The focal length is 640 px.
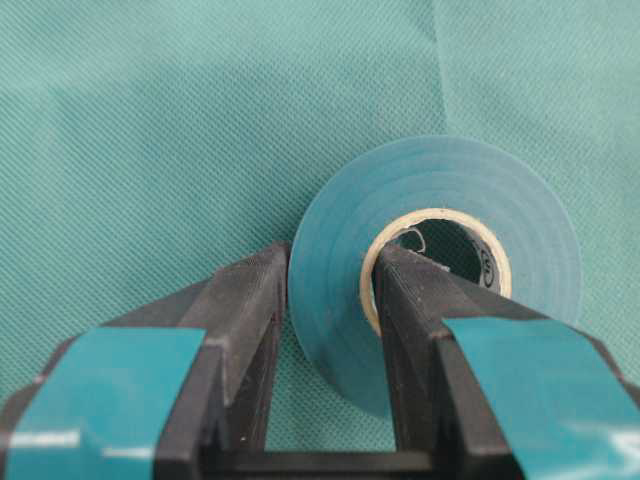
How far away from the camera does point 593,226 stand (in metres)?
0.175

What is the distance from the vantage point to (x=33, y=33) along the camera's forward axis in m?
0.178

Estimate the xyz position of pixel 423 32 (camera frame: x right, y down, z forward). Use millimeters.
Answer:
(32, -57, 178)

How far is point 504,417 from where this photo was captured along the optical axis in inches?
2.86

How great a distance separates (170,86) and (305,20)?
0.042 metres

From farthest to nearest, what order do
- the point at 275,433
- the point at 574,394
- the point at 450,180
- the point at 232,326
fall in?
the point at 275,433 → the point at 450,180 → the point at 232,326 → the point at 574,394

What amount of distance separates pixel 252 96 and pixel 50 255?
0.071m

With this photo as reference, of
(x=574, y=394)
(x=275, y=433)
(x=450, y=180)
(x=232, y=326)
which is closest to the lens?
(x=574, y=394)

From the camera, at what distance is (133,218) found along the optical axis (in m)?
0.176

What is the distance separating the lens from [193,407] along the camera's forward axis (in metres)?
0.079

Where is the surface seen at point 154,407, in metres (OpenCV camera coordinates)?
(-0.019, 0.021, 0.077)

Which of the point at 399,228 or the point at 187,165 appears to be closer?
the point at 399,228

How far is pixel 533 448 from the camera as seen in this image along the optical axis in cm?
6.8

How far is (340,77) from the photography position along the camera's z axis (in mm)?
177

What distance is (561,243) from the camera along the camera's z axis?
0.143 metres

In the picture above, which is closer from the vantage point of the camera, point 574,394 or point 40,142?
point 574,394

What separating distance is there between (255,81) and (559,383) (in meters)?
0.126

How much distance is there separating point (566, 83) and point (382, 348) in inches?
3.63

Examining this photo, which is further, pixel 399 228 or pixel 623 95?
pixel 623 95

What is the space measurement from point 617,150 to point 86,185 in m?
0.148

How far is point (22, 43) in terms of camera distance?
0.178m

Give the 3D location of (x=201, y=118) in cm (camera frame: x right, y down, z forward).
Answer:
(-3.0, -3.3, 17.7)

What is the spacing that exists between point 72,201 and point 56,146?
0.63 inches
